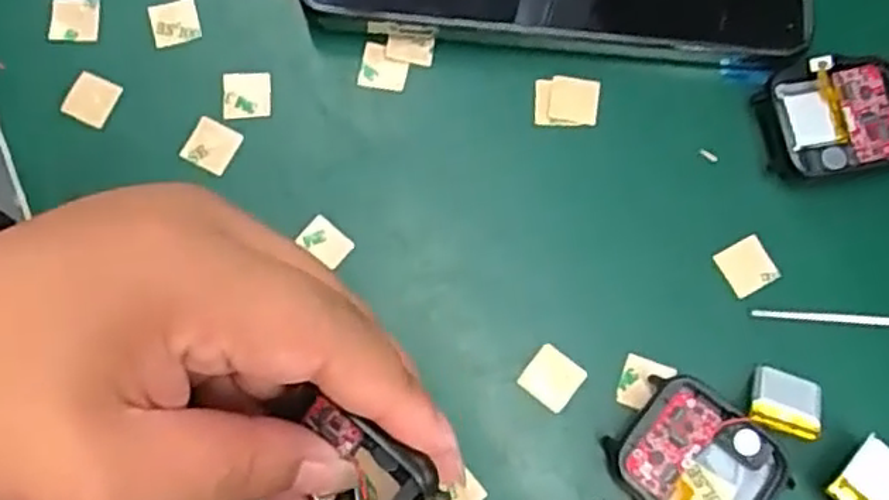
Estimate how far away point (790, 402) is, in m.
0.242
